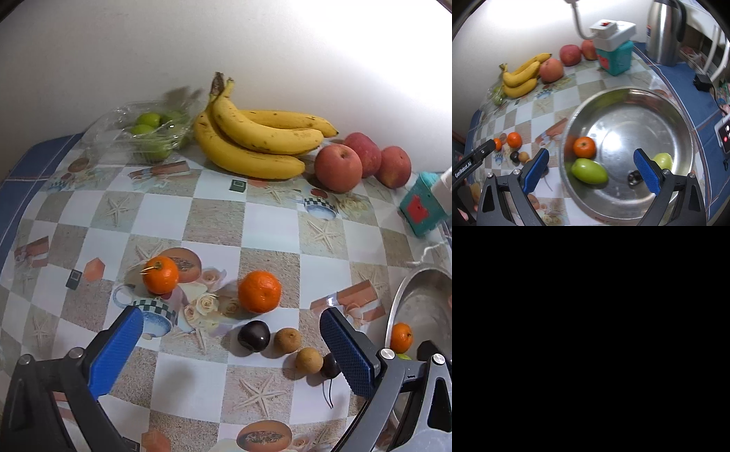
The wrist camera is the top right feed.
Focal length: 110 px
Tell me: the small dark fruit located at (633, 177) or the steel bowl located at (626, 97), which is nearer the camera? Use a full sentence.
Between the small dark fruit located at (633, 177) and the steel bowl located at (626, 97), the one more in the foreground is the small dark fruit.

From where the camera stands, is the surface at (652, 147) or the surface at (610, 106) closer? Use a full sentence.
In this photo, of the surface at (652, 147) and the surface at (610, 106), the one closer to the camera is the surface at (652, 147).

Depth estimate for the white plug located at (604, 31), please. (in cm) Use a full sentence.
The camera is separated from the white plug located at (604, 31) by 13.8 cm.

